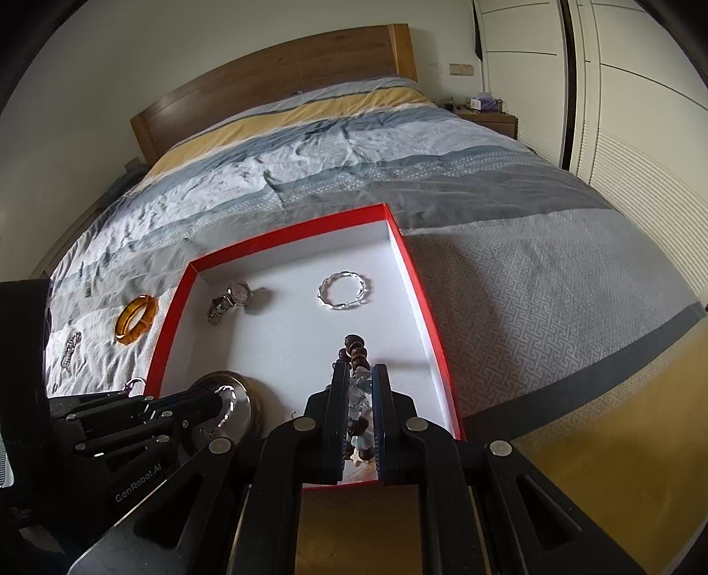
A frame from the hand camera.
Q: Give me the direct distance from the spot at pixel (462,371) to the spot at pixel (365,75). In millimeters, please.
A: Approx. 1674 mm.
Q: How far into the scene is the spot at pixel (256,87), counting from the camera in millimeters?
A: Approx. 1133 mm.
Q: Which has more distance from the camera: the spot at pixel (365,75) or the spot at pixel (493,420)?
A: The spot at pixel (365,75).
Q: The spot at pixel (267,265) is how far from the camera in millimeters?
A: Approx. 254 mm.
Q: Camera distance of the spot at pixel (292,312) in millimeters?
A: Approx. 217 mm.
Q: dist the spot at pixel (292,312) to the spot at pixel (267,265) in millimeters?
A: Approx. 66 mm.
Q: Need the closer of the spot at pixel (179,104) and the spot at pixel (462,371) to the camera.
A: The spot at pixel (462,371).
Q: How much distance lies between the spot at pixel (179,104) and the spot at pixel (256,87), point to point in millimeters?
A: Approx. 538 mm.
